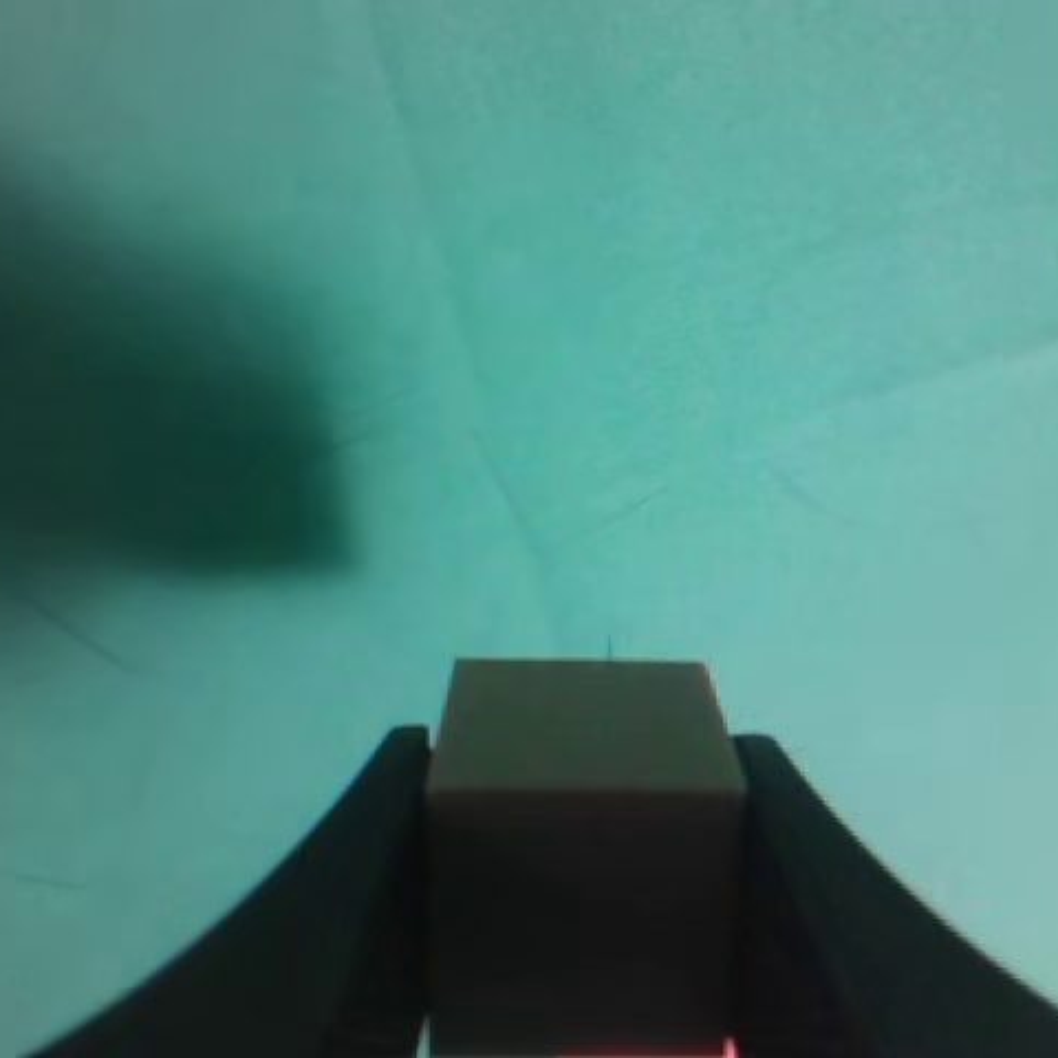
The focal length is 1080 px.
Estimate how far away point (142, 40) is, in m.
0.19
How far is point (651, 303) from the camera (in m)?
0.20
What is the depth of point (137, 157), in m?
0.19
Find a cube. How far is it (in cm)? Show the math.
Pixel: (587, 787)
Opposite edges: (430, 858), (737, 858)
Span in pixels = 737 - 430 = 307 px
Physical span ≈ 2.7 cm
Distance = focal length × physical span / span in pixels = 1080 × 2.7 / 307 = 9.5 cm
